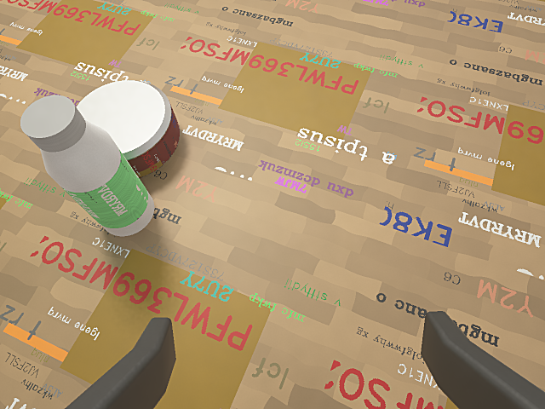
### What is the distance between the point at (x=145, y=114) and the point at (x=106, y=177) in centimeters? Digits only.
9.1

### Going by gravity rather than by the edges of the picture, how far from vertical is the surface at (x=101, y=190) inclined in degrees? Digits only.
0

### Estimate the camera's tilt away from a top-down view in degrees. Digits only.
28

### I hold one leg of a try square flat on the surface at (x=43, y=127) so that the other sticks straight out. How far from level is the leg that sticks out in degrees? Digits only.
90

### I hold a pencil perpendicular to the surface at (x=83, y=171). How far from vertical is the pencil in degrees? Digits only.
69

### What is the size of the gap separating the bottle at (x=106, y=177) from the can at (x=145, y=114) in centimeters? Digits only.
0.4

